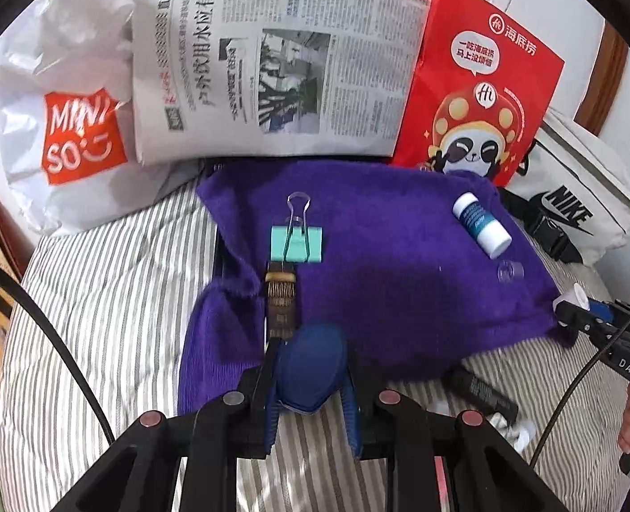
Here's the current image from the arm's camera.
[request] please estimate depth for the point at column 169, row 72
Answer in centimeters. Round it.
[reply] 15
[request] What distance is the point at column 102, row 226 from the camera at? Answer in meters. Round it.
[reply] 0.23
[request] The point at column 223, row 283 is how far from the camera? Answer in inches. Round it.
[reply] 6
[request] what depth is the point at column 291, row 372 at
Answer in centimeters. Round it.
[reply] 9
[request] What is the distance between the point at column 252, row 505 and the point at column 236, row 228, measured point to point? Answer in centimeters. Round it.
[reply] 20
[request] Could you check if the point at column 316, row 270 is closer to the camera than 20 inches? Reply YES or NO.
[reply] YES
